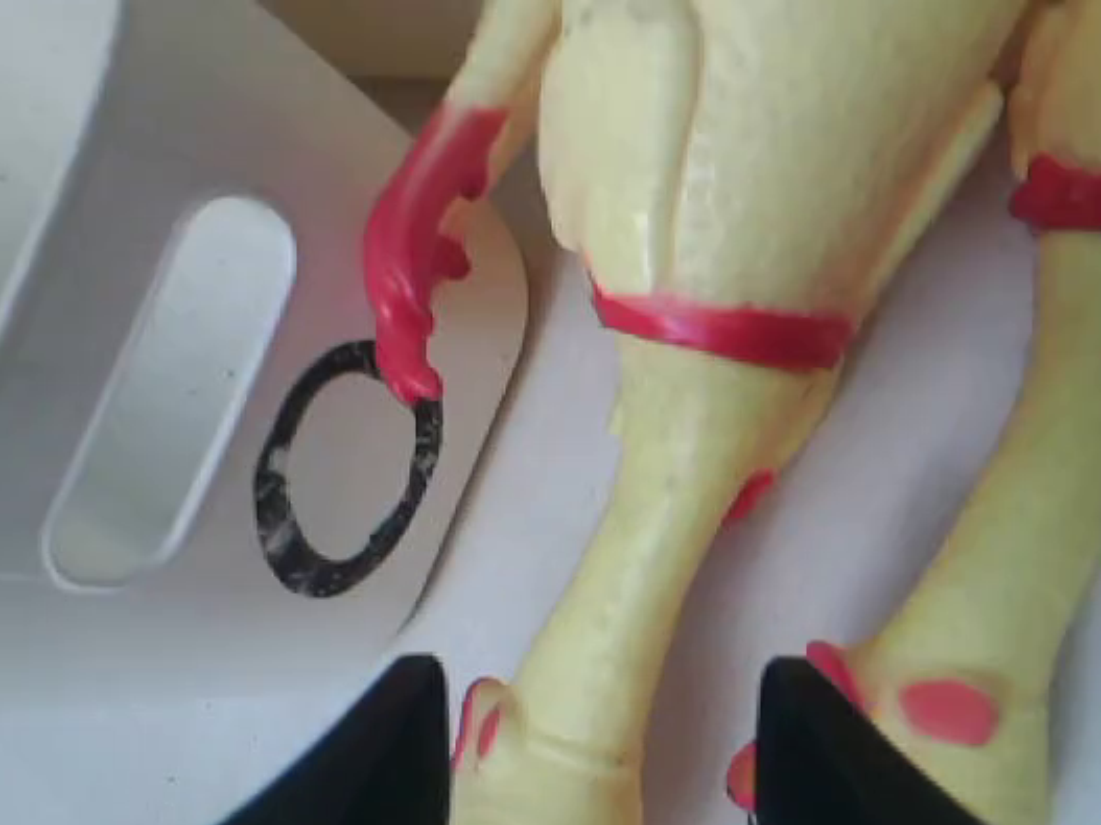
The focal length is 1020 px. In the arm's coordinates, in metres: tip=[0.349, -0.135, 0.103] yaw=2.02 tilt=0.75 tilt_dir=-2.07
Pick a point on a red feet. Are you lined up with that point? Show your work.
Red feet: pixel (410, 255)
Where the gripper would land if it went straight down: (872, 713)
Offset right in the picture ≈ -0.056 m
Offset up in the picture ≈ 0.081 m
Picture right, in the arm's axes = (cos(yaw), sin(yaw)) = (cos(2.02), sin(2.02)) = (-0.434, 0.901)
Picture up, in the arm's axes = (-sin(yaw), cos(yaw)) = (-0.901, -0.434)
Move = offset right × picture right + offset up × picture up = -0.056 × (-0.434, 0.901) + 0.081 × (-0.901, -0.434) = (-0.049, -0.086) m
New position = tip + move = (0.349, -0.135) + (-0.049, -0.086) = (0.300, -0.221) m
Distance to move = √((-0.049)² + (-0.086)²) = 0.099 m
Lined up (within 0.02 m)? 0.099 ≥ 0.02, so no
